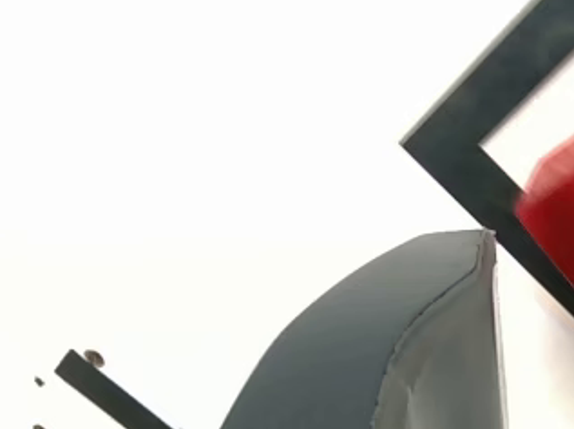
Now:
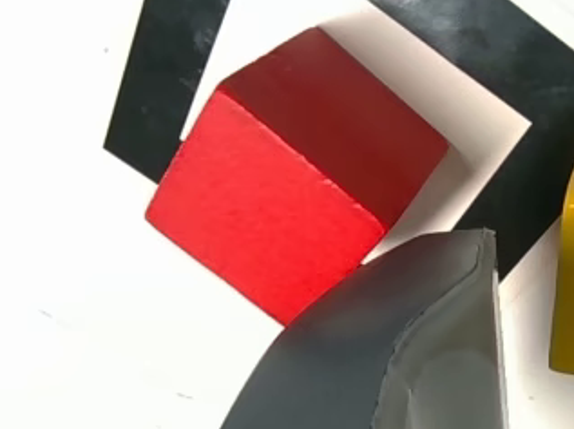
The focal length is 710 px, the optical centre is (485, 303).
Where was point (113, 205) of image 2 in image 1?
[379, 194]
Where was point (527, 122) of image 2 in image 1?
out of view
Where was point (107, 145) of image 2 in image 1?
[401, 141]
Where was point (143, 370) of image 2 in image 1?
hidden
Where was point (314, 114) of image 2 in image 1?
out of view
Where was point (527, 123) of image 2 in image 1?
out of view
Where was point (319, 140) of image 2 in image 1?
out of view
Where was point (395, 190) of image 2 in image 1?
out of view
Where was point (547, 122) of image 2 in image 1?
out of view
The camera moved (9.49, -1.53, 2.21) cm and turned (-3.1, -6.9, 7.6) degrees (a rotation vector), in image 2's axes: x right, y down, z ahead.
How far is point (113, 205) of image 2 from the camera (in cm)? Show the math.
Same point in image 1: (379, 194)
Lens distortion: small
Without the rotation = (379, 194) rotated by (3.1, 6.9, -7.6) degrees = (449, 165)
Disparity in x = 449 - 113 = 336 px
Pixels from centre = 449 - 485 = -36 px
Depth = (focal length * move right - pixels from centre * move ahead) / disparity = (710 * 9.49 - (-36) * 2.21) / 336 = (6737.9 - (-79.56)) / 336 = 6817.46 / 336 = 20.3 cm
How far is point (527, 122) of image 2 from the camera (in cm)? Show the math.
Same point in image 1: out of view, so can't triangulate
Estimated depth ~ 15.6 cm
